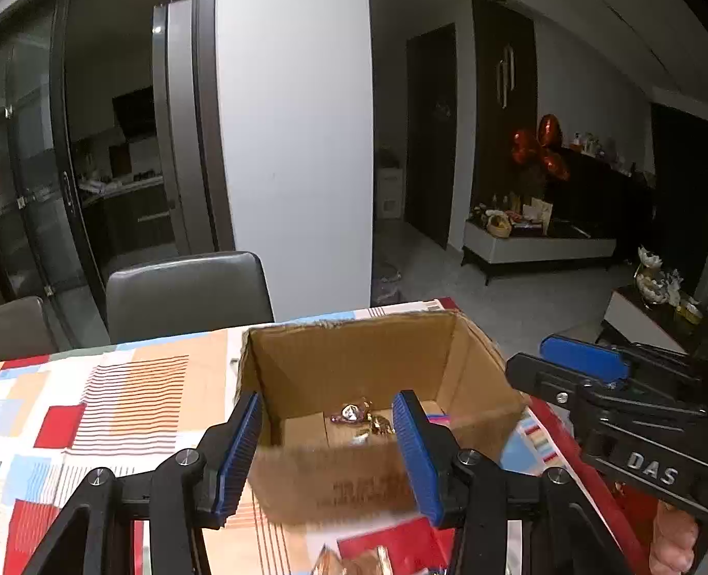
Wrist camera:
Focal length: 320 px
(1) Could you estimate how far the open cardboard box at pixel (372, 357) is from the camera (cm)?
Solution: 34.3
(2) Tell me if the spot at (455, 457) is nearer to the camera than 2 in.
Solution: No.
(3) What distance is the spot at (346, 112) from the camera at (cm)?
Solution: 112.5
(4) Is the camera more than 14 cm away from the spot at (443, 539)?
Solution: Yes.
